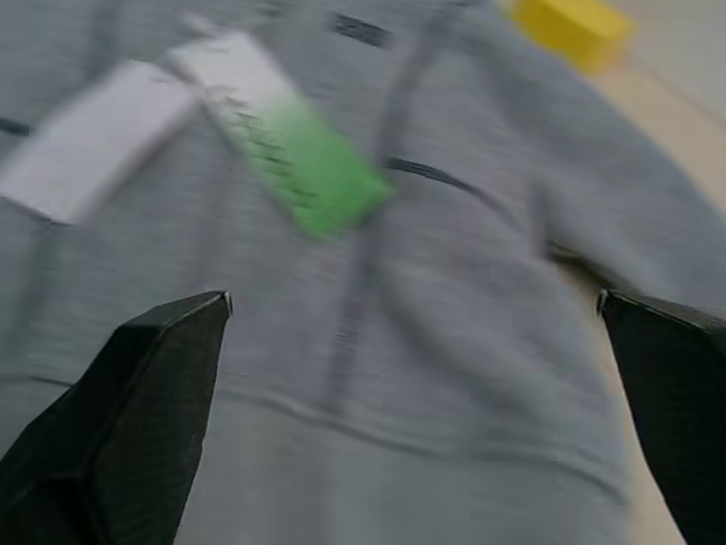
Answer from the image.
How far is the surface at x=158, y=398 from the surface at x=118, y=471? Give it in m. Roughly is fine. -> Close to 0.01 m.
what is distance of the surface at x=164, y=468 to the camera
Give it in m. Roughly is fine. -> I'd say 0.07 m.
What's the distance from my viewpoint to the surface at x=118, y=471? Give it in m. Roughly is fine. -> The surface at x=118, y=471 sits about 0.06 m away.
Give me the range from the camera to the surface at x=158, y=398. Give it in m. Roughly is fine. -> The camera is 0.07 m from the surface at x=158, y=398.
